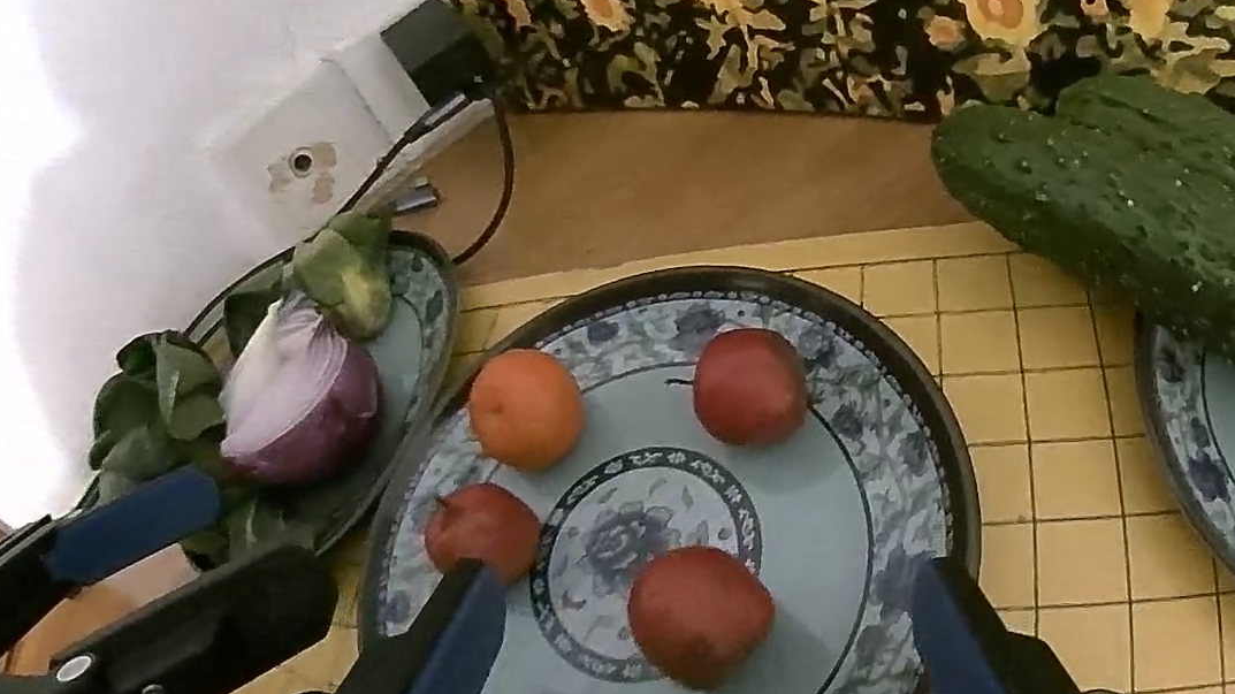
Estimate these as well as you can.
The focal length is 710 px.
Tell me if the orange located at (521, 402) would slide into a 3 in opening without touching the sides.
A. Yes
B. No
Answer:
A
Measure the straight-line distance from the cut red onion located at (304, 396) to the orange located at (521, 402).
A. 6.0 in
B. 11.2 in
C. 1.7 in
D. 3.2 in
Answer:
D
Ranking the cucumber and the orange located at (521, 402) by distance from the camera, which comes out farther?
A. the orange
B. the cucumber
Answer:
A
